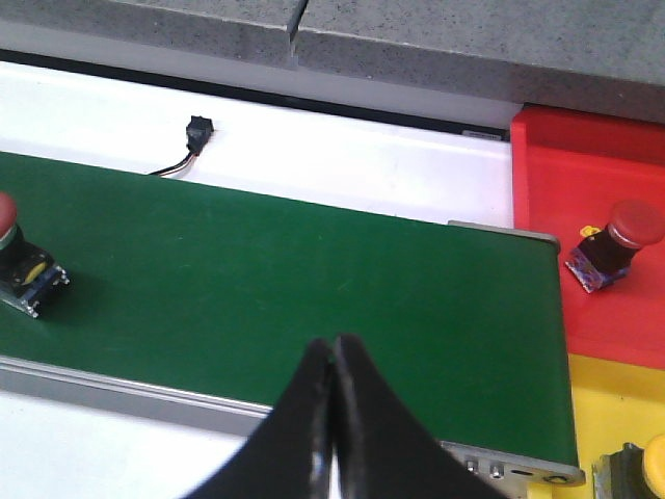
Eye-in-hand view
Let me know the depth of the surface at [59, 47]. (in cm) 52.2 centimetres.
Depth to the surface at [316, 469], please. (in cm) 6.6 centimetres from the camera.
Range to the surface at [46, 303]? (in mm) Maybe 311 millimetres.
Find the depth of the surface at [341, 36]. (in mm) It's about 446 millimetres away.
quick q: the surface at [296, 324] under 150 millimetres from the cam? No.
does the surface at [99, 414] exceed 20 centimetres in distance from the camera Yes.
